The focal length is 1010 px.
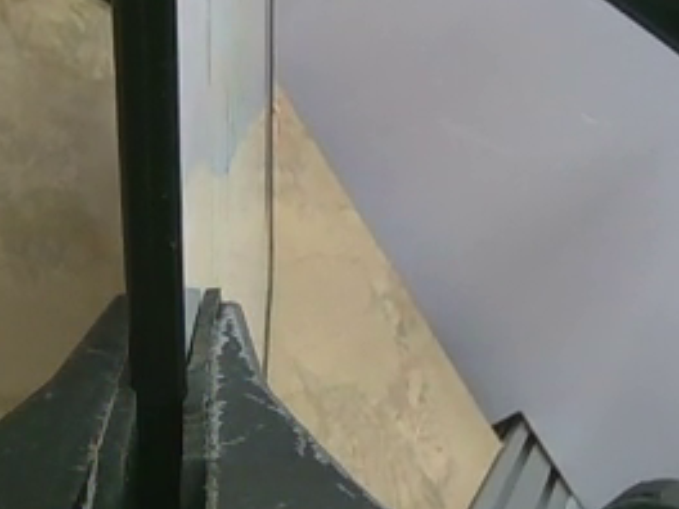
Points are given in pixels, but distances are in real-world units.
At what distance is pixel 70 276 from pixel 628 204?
441 millimetres

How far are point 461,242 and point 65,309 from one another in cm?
41.6

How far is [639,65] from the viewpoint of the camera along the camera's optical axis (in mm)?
701

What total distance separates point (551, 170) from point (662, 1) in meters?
0.368

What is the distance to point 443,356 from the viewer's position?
741 millimetres

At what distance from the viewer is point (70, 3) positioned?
536mm

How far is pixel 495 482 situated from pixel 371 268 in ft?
0.528

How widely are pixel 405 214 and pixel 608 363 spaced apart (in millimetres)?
179

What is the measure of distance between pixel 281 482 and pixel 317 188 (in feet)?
2.055

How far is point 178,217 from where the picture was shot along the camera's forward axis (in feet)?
0.343

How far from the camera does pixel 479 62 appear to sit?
28.83 inches

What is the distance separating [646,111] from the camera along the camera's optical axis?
706mm

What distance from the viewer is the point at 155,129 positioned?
9.9 centimetres

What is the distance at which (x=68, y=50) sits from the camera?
505mm

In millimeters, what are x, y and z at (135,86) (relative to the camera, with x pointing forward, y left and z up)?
(97, 20, 17)

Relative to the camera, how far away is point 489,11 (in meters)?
0.724

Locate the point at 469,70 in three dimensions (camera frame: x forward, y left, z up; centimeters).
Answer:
(73.6, -9.3, 13.5)

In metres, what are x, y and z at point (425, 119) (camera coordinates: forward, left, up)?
(0.752, -0.063, 0.101)
